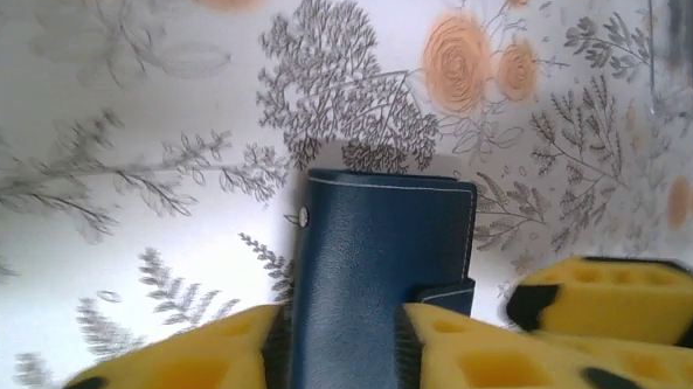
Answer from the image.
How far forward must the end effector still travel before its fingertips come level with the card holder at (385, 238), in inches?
Roughly 2.3 in
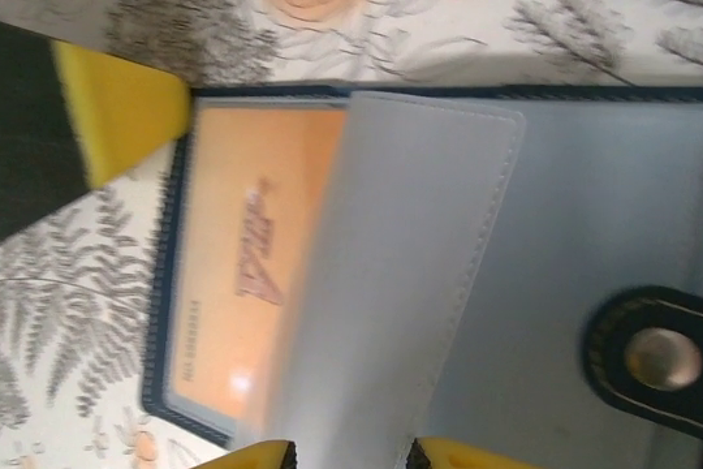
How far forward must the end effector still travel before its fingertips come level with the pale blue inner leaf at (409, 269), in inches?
Roughly 1.5 in
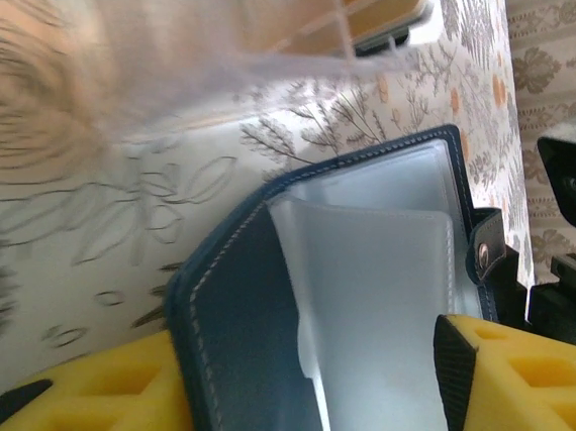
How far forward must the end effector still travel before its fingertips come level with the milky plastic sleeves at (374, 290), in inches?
Roughly 0.7 in
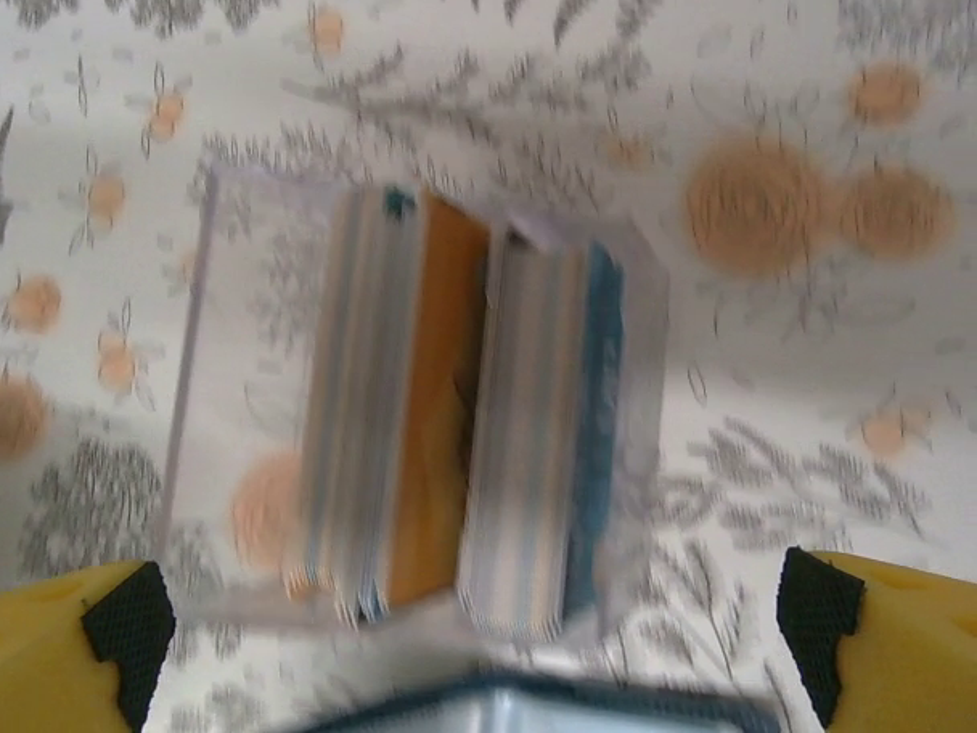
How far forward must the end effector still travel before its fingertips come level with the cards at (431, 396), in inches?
Roughly 1.9 in
